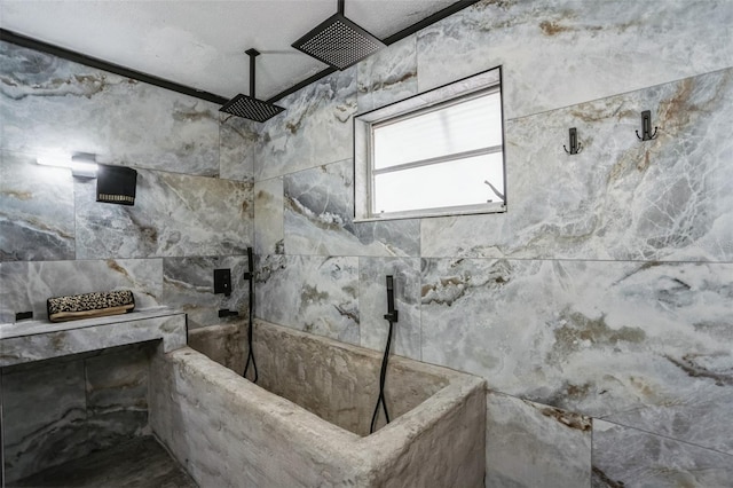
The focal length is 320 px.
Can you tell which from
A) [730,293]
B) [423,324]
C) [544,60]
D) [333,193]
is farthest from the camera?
[333,193]

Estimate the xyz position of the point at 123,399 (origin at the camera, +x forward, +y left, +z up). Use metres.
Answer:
(2.31, 1.73, -1.11)

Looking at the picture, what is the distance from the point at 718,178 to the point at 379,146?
5.38 feet

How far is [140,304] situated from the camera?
2.37 metres

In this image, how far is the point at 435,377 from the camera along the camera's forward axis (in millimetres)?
1700

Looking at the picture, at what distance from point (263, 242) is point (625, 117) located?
8.40 feet

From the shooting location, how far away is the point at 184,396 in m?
1.85

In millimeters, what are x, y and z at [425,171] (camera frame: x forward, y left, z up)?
(1981, -361, 445)

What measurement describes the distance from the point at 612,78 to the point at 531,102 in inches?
11.6

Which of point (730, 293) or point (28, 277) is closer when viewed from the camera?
point (730, 293)

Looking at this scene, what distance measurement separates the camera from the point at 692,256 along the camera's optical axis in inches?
45.0

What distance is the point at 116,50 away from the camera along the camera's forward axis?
82.8 inches

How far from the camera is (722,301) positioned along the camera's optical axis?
1.09 m

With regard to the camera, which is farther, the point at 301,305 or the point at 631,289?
the point at 301,305

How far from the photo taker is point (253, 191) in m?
3.02

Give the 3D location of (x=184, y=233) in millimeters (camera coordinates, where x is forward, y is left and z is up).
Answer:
(2598, 1456, 87)

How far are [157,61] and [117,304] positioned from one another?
1681 millimetres

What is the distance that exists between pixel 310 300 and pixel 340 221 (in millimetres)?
662

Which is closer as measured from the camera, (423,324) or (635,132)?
(635,132)

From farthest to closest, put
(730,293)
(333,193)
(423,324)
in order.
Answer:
(333,193)
(423,324)
(730,293)

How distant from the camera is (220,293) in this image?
2.79 m

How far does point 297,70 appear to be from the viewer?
2.38 meters

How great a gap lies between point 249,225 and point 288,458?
220 cm
